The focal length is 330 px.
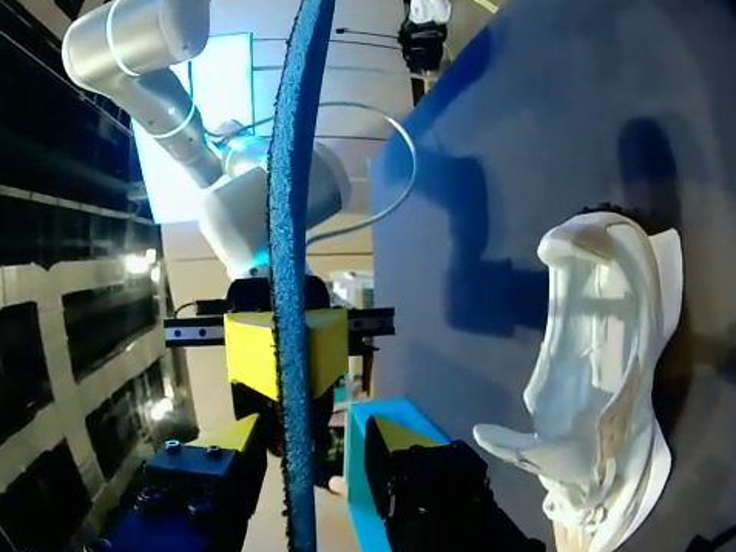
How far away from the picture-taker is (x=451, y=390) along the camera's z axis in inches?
20.75

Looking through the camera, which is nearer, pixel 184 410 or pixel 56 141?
pixel 56 141

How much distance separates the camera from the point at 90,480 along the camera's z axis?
2608mm

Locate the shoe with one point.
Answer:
[597,378]

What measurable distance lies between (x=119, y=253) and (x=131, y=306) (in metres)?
0.949

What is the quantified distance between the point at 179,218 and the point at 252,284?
177.1 centimetres

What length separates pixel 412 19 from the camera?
1722 millimetres

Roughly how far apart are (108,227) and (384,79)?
14.887ft

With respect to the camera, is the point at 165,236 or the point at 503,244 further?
the point at 165,236

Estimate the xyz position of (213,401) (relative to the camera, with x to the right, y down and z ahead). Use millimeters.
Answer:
(-1257, 1048, 2345)

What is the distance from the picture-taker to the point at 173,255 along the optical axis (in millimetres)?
1959

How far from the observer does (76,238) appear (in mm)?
3104

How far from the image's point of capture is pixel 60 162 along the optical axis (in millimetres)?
2630

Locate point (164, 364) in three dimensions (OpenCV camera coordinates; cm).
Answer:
(-385.2, 169.4, 519.5)

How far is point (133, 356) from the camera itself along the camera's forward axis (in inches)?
171.96

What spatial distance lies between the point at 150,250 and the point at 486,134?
6.250m

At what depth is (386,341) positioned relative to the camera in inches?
35.22

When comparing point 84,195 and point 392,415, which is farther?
point 84,195
